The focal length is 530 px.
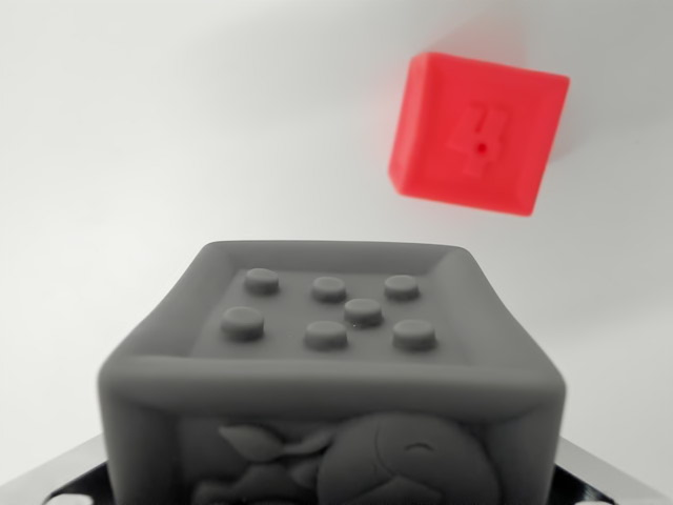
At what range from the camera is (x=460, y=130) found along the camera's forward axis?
0.653ft

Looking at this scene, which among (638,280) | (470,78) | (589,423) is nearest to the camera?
(470,78)

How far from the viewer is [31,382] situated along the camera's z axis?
29.1cm

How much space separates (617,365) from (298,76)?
8.68 inches

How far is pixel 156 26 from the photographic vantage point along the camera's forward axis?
9.20 inches

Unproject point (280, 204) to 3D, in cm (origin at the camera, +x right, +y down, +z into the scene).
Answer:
(-3.1, -3.1, 25.9)

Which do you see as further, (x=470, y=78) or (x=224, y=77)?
(x=224, y=77)

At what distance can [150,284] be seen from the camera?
0.274m

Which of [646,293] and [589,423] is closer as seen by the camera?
[646,293]

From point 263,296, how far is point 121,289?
210mm

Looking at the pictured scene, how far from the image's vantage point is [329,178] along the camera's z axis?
0.834 ft

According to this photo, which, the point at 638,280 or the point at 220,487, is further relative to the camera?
the point at 638,280

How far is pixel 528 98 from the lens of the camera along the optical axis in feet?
0.636

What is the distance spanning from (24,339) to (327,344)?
271 millimetres

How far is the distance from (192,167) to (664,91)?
21.9 centimetres

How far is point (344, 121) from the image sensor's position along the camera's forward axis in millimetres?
245

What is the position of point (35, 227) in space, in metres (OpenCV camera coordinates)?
(-0.157, -0.020, 0.266)

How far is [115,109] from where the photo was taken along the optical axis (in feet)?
0.810

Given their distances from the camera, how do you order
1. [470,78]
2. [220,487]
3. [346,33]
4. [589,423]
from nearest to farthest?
[220,487] < [470,78] < [346,33] < [589,423]

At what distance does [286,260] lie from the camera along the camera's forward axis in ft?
0.340

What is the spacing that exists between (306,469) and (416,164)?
151 mm

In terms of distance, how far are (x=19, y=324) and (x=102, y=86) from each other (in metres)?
0.137

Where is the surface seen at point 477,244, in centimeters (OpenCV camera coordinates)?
(6.8, -1.1, 26.2)
